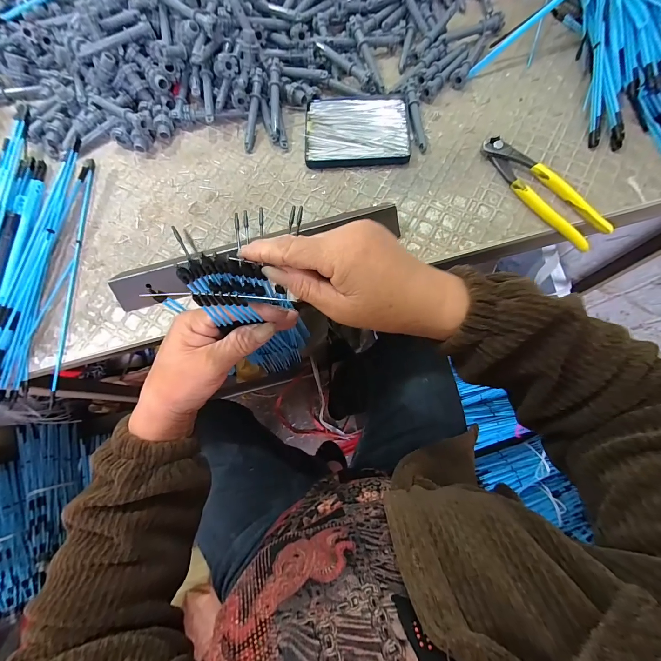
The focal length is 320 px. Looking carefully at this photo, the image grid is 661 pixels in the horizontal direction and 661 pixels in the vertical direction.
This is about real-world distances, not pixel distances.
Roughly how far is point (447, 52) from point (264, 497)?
2.181 ft

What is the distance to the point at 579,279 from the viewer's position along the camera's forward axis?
837 millimetres

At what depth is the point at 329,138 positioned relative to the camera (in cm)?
40.2

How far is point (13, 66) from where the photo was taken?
17.74 inches

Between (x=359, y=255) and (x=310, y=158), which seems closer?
(x=359, y=255)

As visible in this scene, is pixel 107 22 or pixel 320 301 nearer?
pixel 320 301

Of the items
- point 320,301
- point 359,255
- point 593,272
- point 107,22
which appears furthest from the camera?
point 593,272

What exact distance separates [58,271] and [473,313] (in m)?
0.45

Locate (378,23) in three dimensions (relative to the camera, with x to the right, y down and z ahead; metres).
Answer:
(0.065, -0.414, 0.431)

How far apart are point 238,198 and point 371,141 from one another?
18.0cm

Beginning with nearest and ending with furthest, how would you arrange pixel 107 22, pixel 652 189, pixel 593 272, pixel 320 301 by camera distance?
pixel 320 301 < pixel 652 189 < pixel 107 22 < pixel 593 272

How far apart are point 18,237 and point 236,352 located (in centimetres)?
30.6

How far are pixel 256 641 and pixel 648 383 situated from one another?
0.29m

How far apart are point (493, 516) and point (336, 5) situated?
0.61 metres

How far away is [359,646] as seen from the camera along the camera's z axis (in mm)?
171

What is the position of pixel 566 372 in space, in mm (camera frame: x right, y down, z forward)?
(160, 28, 217)

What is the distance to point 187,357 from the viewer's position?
236mm

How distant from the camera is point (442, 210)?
1.209ft

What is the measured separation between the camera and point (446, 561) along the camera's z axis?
7.73 inches

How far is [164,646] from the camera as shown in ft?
0.77

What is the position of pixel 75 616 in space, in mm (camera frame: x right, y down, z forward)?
(-173, 194, 217)

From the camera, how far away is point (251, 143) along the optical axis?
40.1 cm

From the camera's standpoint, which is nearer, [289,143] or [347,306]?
[347,306]
